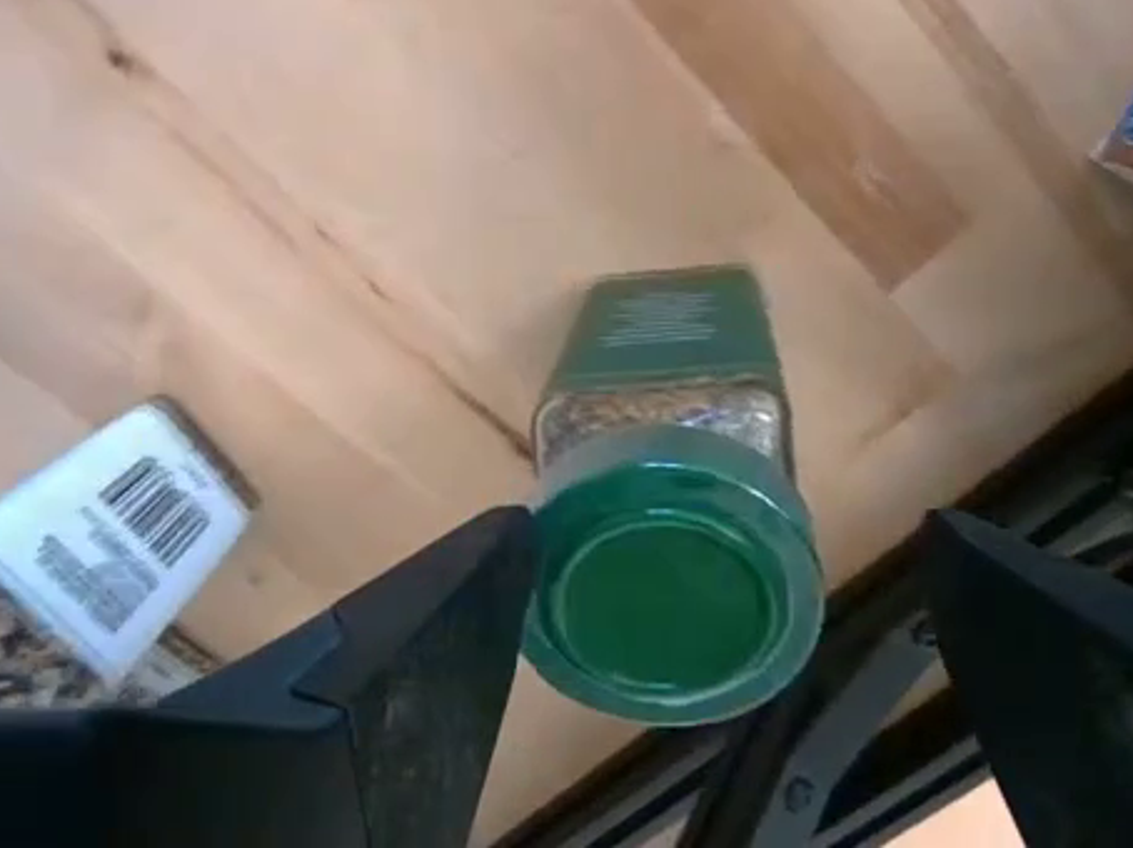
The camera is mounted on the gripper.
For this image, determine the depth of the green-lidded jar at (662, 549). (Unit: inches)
Around 4.2 in.
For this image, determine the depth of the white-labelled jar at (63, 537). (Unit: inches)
Around 6.5 in.
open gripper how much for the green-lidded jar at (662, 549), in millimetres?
Around 37 mm.
